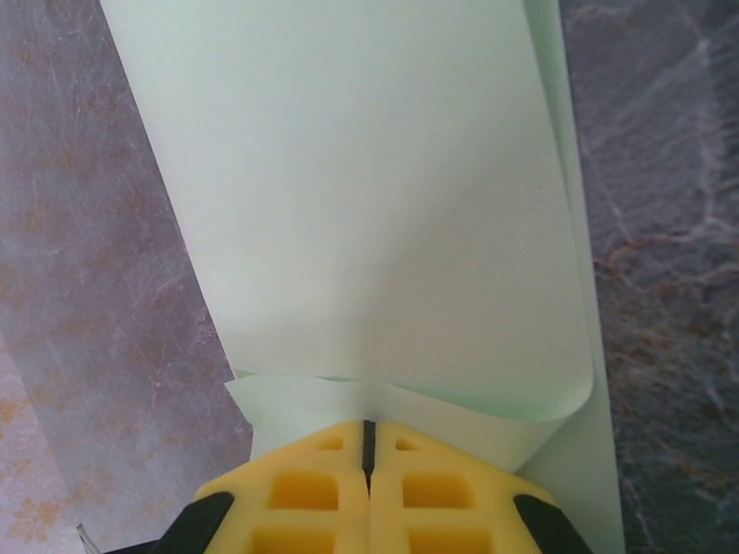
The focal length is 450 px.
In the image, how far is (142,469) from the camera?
24.4cm

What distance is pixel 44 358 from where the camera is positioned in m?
0.353

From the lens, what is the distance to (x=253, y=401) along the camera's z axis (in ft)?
0.407

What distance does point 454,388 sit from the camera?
0.251ft

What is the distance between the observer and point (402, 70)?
2.52 inches

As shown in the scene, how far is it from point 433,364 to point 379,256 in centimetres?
2.1

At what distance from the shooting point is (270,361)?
0.371 feet

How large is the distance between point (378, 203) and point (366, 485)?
0.143ft

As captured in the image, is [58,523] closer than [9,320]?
No

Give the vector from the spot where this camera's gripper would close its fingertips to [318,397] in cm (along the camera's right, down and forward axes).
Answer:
(-1.3, -0.7, 1.1)

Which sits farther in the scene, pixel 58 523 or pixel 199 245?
pixel 58 523

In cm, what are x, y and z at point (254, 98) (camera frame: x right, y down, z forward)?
(-2.3, -3.4, 8.7)

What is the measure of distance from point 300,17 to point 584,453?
8.0cm

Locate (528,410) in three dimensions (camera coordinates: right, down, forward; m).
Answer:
(0.023, 0.021, 0.068)

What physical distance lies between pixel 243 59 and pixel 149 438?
0.196m

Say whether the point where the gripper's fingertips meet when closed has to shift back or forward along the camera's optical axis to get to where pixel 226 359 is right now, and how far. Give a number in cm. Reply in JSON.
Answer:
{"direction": "forward", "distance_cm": 3.8}

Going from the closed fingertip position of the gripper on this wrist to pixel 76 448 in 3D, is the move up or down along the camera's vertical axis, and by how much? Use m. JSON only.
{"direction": "down", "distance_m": 0.113}

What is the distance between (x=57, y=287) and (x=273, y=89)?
23.3 centimetres

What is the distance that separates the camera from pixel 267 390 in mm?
118

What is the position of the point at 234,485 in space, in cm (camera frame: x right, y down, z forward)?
(-2.0, 3.1, 6.6)

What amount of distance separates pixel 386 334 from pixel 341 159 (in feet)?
0.106

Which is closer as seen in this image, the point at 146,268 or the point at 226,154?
the point at 226,154

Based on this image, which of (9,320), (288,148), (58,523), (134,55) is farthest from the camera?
(58,523)

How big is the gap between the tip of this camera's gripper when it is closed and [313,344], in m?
0.024

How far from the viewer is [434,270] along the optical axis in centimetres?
7.2

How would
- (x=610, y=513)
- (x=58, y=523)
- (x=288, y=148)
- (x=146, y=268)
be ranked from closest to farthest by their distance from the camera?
(x=610, y=513) < (x=288, y=148) < (x=146, y=268) < (x=58, y=523)

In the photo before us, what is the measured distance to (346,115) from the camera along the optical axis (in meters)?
0.074
